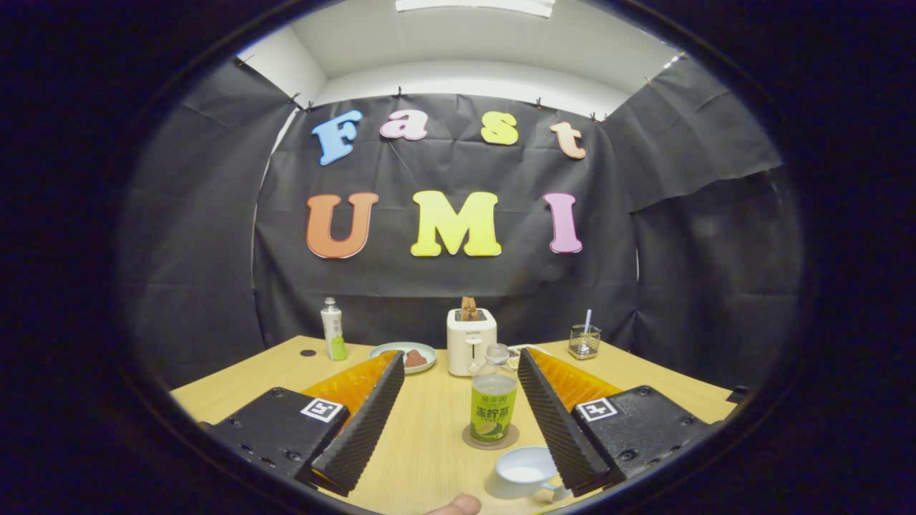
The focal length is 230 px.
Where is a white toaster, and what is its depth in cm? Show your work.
Location: (472, 333)
Endpoints: (446, 342), (495, 342)
Span in the image = 495 - 446 = 49 px
Actual span ≈ 11.1 cm
Distance from the camera = focal length · actual span / span in the image = 230 · 11.1 / 49 = 52.1 cm
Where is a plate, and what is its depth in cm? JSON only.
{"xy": [431, 352], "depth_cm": 61.4}
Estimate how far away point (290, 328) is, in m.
0.69
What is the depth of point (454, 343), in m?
0.50
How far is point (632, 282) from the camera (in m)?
0.88
